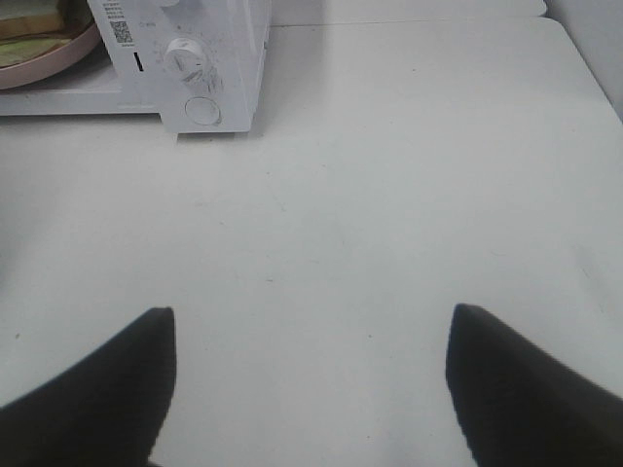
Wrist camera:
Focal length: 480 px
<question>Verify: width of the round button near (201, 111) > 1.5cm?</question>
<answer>yep</answer>
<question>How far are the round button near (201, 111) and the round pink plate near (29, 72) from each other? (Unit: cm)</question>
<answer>18.0cm</answer>
